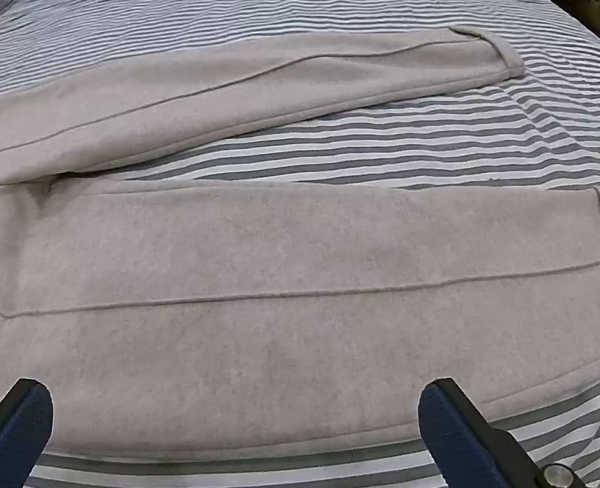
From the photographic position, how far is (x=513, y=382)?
0.715 feet

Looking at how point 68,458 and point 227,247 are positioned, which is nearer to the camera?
point 68,458

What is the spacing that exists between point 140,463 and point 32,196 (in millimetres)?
235

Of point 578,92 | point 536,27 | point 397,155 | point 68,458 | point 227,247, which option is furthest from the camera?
point 536,27

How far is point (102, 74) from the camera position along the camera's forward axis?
428 mm

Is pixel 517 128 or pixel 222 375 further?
pixel 517 128

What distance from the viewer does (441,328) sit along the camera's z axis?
0.241 meters

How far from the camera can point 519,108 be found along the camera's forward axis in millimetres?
399

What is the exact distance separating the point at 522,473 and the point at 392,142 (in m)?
0.312

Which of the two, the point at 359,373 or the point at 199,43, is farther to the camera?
the point at 199,43

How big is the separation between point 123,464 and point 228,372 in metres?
0.077

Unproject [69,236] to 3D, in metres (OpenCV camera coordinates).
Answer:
(-0.168, -0.006, 0.293)

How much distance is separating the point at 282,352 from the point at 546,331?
0.161 m

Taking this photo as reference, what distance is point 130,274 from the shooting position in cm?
26.9

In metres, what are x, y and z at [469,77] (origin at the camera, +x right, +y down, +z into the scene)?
(0.186, -0.176, 0.426)

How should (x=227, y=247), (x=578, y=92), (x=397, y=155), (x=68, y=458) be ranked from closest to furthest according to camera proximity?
(x=68, y=458) → (x=227, y=247) → (x=397, y=155) → (x=578, y=92)

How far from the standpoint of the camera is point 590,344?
0.753 ft

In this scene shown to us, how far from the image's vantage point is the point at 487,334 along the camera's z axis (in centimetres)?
23.7

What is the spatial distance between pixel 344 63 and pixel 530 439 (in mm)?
356

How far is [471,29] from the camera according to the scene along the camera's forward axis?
456 mm

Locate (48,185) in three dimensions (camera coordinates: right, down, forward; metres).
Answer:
(-0.210, -0.051, 0.326)

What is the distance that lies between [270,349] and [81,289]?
13.3 cm

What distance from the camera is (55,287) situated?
0.265 meters
